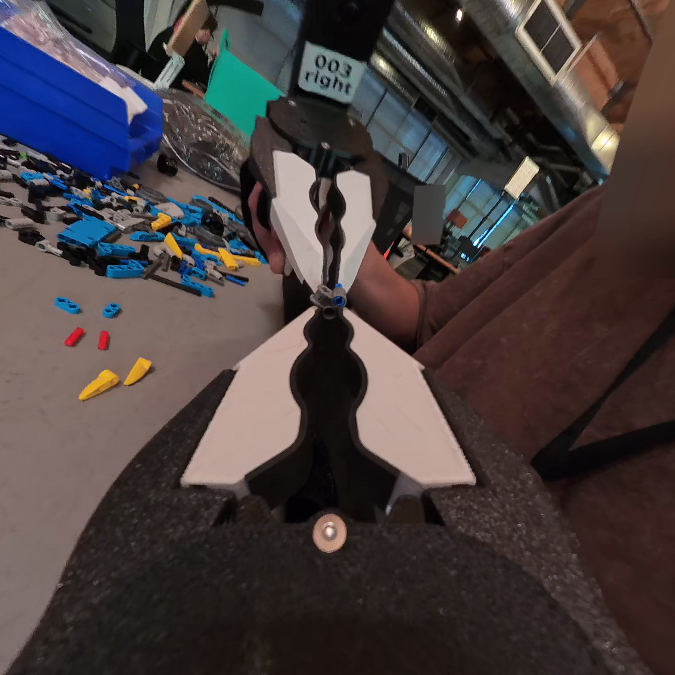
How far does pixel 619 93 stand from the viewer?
3.758 meters

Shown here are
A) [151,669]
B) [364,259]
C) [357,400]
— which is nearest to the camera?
[151,669]

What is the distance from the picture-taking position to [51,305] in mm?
205

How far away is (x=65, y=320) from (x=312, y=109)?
0.222 m

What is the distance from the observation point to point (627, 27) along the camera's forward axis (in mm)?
2830

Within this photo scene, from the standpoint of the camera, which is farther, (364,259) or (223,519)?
(364,259)

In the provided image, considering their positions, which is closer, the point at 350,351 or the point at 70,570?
the point at 70,570

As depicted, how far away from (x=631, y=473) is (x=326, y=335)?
0.717 ft

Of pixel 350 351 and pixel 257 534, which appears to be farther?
pixel 350 351

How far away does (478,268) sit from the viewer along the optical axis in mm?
390

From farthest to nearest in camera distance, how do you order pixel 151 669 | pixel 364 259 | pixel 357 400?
pixel 364 259
pixel 357 400
pixel 151 669

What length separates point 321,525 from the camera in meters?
0.053

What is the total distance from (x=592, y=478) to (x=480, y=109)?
6024 millimetres

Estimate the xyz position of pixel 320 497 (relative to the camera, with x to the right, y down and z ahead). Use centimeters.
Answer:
(-1.1, 10.1, 19.1)

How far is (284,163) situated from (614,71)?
18.567 ft

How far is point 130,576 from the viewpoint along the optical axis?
46 mm

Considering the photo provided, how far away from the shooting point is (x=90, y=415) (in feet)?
0.545

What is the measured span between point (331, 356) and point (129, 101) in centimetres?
45.5

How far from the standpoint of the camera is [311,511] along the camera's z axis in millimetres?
184

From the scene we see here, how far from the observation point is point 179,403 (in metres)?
0.202

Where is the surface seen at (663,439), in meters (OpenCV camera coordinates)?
(0.202, 0.063, 0.190)

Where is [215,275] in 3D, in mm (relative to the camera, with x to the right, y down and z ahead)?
(-141, -73, 345)

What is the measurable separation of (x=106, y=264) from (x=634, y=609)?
425 millimetres
